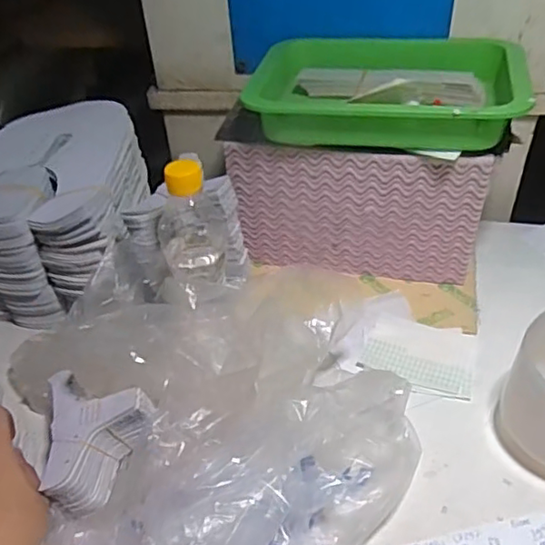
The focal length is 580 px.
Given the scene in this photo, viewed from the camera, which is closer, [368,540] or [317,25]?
[368,540]

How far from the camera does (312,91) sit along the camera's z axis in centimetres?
68.7

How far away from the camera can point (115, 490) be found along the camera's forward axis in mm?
430

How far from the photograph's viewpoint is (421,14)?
0.694 meters

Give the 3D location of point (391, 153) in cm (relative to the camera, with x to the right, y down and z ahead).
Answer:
(11.0, -10.5, 58.4)

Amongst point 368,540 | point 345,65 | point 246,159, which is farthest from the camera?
point 345,65

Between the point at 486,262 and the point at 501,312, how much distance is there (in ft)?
0.314

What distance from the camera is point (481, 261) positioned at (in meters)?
0.699

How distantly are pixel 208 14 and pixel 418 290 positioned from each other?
403 mm

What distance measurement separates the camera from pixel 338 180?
0.619 m

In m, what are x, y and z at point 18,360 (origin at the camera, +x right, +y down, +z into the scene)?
(-0.251, 0.088, 0.561)

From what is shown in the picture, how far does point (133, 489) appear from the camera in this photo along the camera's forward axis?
1.360ft

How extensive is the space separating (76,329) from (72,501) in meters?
0.179

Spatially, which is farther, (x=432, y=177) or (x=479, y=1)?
(x=479, y=1)

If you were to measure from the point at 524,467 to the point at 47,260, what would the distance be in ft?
1.575

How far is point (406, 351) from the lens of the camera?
0.573 m

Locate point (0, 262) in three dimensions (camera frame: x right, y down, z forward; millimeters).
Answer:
(-275, -6, 594)

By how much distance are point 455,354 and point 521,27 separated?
1.164 feet

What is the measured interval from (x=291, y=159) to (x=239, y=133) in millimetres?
63

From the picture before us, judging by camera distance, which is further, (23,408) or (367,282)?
(367,282)

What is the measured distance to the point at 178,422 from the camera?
44.7 cm

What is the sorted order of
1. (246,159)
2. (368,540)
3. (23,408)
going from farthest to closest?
(246,159) → (23,408) → (368,540)

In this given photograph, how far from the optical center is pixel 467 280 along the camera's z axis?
67.0 cm
